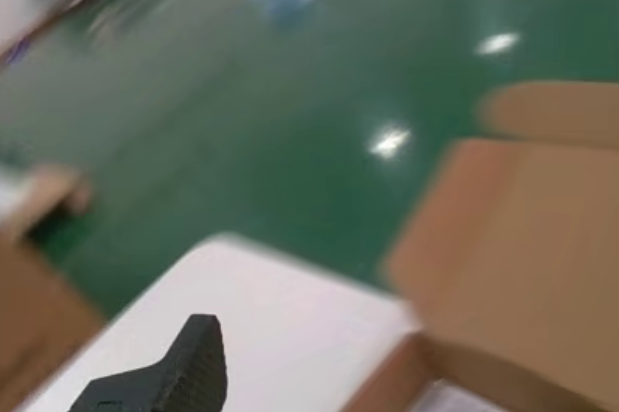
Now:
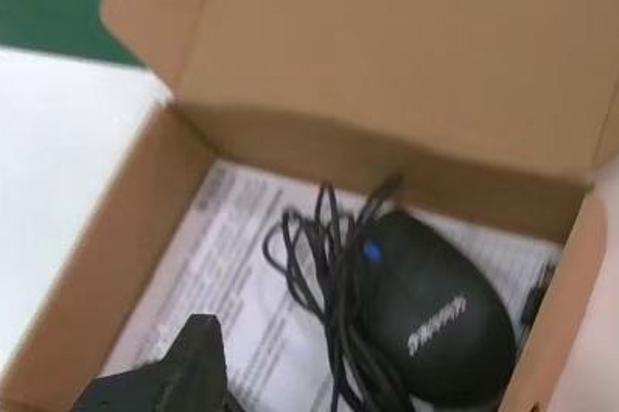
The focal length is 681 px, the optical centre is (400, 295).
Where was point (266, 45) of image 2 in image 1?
[494, 310]
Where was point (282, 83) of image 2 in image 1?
[500, 338]
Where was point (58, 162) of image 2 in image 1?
[320, 356]
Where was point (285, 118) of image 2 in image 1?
[498, 362]
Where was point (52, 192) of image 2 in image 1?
[311, 376]
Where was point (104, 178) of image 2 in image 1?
[351, 374]
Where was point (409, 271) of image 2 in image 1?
out of view
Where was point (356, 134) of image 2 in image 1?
[548, 384]
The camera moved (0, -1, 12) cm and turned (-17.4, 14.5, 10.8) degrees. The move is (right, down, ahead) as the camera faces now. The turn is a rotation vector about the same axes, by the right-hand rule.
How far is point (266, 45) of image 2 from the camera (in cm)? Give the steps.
Same point in image 1: (494, 310)
Lens distortion: small
With the camera's turn undone = (494, 310) rotated by (17.4, -14.5, -10.8) degrees = (302, 96)
Parallax in y = 96 - 45 = 51 px
Pixels from centre = 96 - 295 = -199 px
Depth = (focal length * move down - pixels from centre * move ahead) / parallax = (681 * (-1) - (-199) * 12) / 51 = (-681 - (-2388)) / 51 = 1707 / 51 = 33.5 cm
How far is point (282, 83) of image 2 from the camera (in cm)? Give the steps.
Same point in image 1: (500, 338)
Lens distortion: small
With the camera's turn undone = (500, 338) rotated by (17.4, -14.5, -10.8) degrees = (313, 125)
Parallax in y = 125 - 83 = 42 px
Pixels from centre = 125 - 295 = -170 px
Depth = (focal length * move down - pixels from centre * move ahead) / parallax = (681 * (-1) - (-170) * 12) / 42 = (-681 - (-2040)) / 42 = 1359 / 42 = 32.4 cm
